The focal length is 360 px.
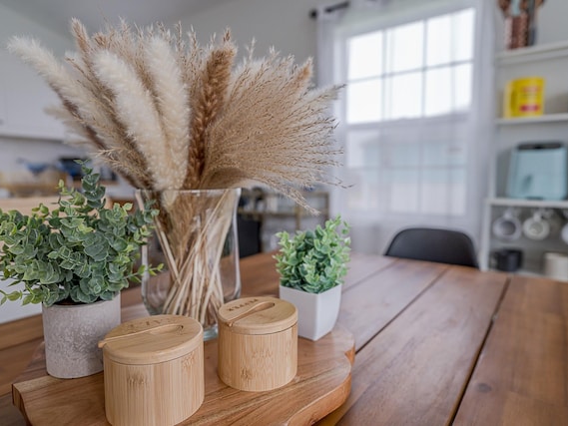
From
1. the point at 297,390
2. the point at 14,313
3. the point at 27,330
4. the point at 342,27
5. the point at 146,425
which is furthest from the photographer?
the point at 342,27

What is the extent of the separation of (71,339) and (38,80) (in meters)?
4.50

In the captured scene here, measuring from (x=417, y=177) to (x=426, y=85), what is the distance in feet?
2.00

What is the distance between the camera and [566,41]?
5.97 ft

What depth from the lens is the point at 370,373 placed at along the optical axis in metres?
0.56

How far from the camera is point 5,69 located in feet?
11.7

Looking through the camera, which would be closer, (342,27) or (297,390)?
(297,390)

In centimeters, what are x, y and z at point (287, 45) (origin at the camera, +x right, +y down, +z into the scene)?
(4, -145, 308)

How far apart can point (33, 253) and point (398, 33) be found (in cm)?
266

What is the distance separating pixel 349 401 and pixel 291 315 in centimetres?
16

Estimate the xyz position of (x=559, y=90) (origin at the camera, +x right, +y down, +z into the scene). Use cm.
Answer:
(157, -70, 201)

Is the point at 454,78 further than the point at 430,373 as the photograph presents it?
Yes

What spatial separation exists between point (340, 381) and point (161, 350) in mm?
239

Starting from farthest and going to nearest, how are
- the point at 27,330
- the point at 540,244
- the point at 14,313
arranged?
1. the point at 540,244
2. the point at 14,313
3. the point at 27,330

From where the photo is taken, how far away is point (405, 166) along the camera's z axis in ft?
8.16

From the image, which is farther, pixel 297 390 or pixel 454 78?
pixel 454 78

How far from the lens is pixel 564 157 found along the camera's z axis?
5.96 feet

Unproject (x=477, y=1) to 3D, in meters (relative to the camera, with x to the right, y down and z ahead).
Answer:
(1.17, -1.28, 2.15)

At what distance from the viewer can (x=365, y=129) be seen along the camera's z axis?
2677 mm

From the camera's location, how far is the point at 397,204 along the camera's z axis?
8.27 ft

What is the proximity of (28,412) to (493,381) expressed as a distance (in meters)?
0.62

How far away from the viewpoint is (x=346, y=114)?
274cm

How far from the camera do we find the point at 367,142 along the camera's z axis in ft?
8.78
